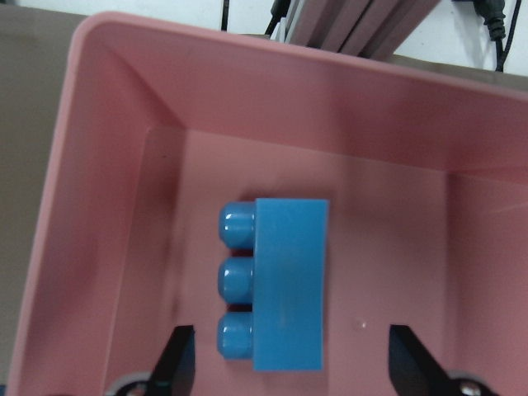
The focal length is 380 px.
Q1. Please give the horizontal and the vertical move that line up the jaws with the blue block at (x=279, y=280).
A1. left: 0.5 centimeters, up: 0.6 centimeters

Q2. how far forward along the gripper's pointing direction is the blue block at (x=279, y=280) relative to the finger tips
A2. around 5.6 centimeters

